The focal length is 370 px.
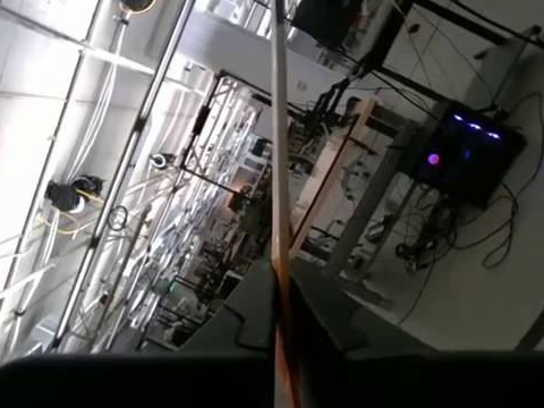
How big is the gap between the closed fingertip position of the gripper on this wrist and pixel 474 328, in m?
2.006

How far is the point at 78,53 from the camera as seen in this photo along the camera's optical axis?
10.915 feet

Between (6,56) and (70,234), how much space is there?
2.228 meters

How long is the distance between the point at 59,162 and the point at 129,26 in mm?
1586

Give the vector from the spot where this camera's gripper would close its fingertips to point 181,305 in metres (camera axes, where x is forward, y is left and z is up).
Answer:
(4.383, 1.134, -1.248)

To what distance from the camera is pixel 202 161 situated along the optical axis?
425.3 cm

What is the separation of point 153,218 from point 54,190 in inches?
47.96

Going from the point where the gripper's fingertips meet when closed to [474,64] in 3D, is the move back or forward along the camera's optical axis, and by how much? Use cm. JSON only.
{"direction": "forward", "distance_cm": 255.5}

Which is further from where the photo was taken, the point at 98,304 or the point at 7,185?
the point at 98,304

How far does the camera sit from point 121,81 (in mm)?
3930

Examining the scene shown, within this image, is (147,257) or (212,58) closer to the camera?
(212,58)

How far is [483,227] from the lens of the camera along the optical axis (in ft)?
6.542

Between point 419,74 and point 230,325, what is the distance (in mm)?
3367

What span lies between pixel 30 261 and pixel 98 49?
2.379 meters

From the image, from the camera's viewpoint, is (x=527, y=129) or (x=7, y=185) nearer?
(x=527, y=129)

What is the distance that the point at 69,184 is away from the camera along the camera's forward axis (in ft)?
12.607

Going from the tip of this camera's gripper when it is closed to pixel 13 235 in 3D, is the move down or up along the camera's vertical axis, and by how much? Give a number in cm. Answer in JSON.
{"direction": "down", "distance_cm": 29.0}

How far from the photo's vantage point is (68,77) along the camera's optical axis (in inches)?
130.50

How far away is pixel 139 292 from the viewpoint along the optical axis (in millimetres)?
4783

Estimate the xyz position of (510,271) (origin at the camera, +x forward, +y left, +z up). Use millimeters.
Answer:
(1724, -1065, -304)

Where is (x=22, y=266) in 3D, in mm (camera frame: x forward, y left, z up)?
(3710, 2695, -678)

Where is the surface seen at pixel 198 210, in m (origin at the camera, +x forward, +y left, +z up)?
(4.603, 0.937, -0.080)

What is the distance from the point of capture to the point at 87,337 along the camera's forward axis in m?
4.821

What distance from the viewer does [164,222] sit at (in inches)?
181.90

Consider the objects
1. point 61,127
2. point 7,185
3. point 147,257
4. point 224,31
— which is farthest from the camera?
point 147,257

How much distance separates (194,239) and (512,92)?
3.615 m

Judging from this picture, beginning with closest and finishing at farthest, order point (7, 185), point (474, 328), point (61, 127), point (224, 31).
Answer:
point (474, 328) → point (7, 185) → point (61, 127) → point (224, 31)
